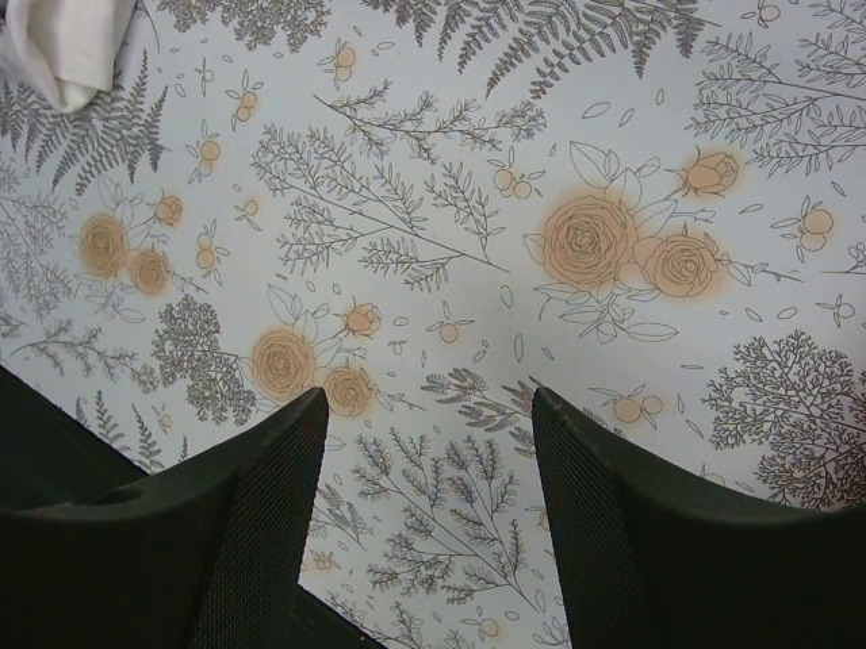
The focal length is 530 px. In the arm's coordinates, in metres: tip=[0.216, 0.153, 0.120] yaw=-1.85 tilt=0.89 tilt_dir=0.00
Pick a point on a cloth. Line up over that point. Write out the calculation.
Cloth: at (58, 43)
Spot straight below the gripper: (506, 363)
Gap right in the image ≈ -0.252 m
Gap up in the image ≈ 0.178 m
Image right, in the arm's axes = (cos(yaw), sin(yaw)) = (cos(-1.85), sin(-1.85)) = (-0.276, -0.961)
Image up, in the arm's axes = (-sin(yaw), cos(yaw)) = (0.961, -0.276)
Move = gap right × image right + gap up × image up = -0.252 × (-0.276, -0.961) + 0.178 × (0.961, -0.276) = (0.241, 0.193) m
New position = tip + move = (0.216, 0.153) + (0.241, 0.193) = (0.457, 0.346) m
Length of the move = √(0.241² + 0.193²) = 0.309 m
Already lined up (within 0.02 m)? 0.309 ≥ 0.02, so no
